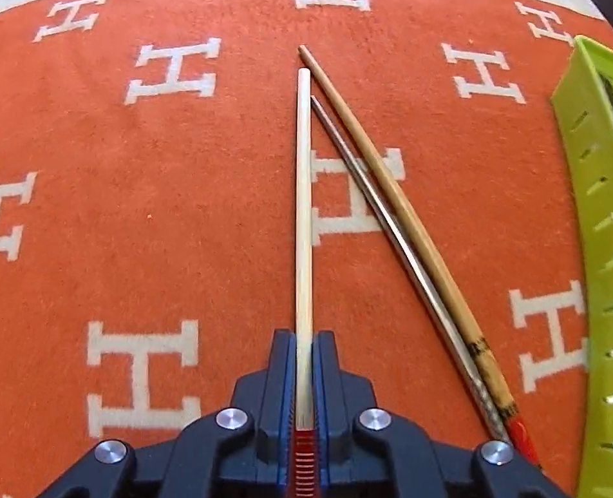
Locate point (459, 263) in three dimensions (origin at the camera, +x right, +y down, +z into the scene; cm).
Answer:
(6.4, 0.6, 15.7)

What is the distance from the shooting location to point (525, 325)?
0.491ft

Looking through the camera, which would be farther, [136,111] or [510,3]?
[510,3]

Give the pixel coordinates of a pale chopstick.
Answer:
[303,216]

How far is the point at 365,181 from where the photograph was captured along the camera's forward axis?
0.535ft

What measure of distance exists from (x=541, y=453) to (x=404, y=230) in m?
0.117

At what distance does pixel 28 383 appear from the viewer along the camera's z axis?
12.5cm

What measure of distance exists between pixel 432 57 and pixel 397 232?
115mm

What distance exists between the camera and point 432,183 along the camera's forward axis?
16.9 cm

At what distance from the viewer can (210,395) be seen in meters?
0.132

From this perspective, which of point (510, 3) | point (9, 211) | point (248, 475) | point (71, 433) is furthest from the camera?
point (510, 3)

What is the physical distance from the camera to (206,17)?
195 millimetres

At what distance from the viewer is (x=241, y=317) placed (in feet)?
0.469

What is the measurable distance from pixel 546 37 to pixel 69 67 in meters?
0.322

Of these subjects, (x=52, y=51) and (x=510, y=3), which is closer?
(x=52, y=51)

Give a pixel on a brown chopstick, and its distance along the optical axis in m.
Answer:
(393, 190), 0.160 m

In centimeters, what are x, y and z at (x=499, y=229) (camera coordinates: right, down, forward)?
(8.7, -0.8, 16.4)

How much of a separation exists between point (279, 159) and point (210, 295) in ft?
0.211

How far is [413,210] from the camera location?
0.158 metres

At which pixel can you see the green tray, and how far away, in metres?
(583, 190), 0.166 metres

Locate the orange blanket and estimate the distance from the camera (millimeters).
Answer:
(58, 138), 162 millimeters
